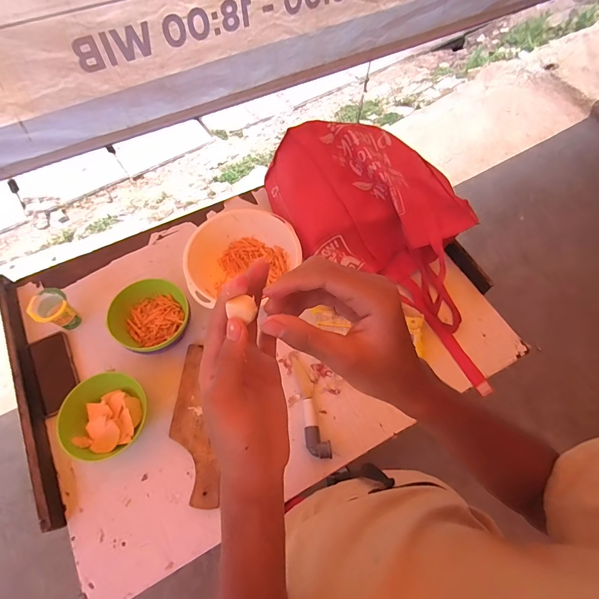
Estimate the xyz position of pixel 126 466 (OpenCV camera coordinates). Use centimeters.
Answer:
(-32.2, 30.9, 66.7)

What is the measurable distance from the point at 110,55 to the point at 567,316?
2043 mm

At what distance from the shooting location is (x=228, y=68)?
1.12m

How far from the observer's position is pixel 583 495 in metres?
0.29

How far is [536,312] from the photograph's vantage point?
1750 mm

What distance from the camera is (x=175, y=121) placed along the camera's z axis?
3.858ft

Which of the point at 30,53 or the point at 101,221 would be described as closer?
the point at 30,53

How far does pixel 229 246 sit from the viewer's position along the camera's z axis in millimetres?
866

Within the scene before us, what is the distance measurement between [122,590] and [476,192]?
2.09 metres

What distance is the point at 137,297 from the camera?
76.0 centimetres

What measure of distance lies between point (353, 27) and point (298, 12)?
0.772 ft

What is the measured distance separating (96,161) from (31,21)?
167.4 cm

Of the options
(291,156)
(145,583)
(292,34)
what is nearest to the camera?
(145,583)

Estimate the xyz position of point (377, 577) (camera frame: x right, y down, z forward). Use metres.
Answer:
(0.066, 0.236, 0.304)

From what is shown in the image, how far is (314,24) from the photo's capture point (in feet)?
3.79

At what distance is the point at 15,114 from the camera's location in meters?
0.92

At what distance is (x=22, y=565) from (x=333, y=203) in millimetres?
1552

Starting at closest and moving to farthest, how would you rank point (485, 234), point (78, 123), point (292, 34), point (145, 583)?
1. point (145, 583)
2. point (78, 123)
3. point (292, 34)
4. point (485, 234)

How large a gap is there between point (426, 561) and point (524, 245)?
6.308 feet

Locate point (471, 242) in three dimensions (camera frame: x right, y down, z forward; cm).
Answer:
(88.9, -29.6, 185.6)

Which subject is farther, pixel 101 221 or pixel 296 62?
pixel 101 221

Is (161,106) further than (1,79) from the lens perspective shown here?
Yes

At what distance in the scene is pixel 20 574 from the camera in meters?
1.20
